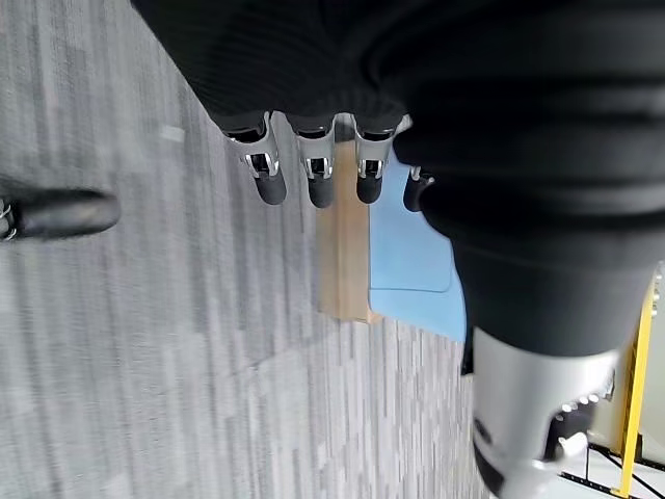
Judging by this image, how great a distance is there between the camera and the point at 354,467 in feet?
3.253

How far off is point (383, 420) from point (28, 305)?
39.09 inches

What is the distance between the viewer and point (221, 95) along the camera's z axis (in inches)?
3.45

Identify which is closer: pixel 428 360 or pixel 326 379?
pixel 326 379

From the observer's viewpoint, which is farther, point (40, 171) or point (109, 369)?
point (109, 369)

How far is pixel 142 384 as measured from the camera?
1.679 ft

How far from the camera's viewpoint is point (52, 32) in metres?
0.398

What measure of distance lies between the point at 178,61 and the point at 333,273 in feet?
2.246

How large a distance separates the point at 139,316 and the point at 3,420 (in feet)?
0.620

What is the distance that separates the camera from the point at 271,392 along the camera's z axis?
71.1 cm

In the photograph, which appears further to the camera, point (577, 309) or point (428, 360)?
point (428, 360)

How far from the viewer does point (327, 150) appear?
0.152 meters

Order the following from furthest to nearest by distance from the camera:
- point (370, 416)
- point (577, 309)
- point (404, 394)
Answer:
point (404, 394) → point (370, 416) → point (577, 309)

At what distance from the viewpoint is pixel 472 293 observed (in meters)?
0.067

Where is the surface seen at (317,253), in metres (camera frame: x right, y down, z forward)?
(-0.054, -0.036, 0.777)

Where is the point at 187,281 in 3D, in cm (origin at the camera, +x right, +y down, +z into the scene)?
(-25.6, 2.2, 54.9)

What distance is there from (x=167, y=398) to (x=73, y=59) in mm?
505

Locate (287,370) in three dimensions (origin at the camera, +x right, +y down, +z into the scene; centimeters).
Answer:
(-11.9, 23.3, 74.1)

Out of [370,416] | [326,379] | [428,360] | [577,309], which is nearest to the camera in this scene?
[577,309]

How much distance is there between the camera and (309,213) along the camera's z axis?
2.436 ft

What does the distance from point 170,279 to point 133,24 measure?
0.372 meters

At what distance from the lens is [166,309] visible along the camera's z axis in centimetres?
52.8

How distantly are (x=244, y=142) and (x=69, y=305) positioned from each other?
0.460 metres
